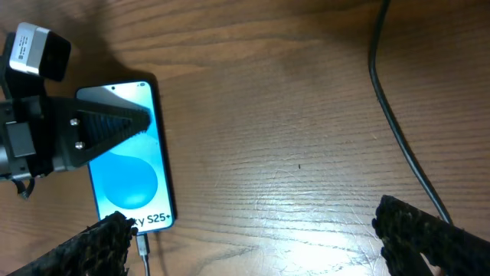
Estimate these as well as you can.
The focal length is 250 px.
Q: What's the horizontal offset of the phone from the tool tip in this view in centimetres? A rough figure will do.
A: left: 12 cm
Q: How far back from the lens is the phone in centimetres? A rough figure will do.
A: 26 cm
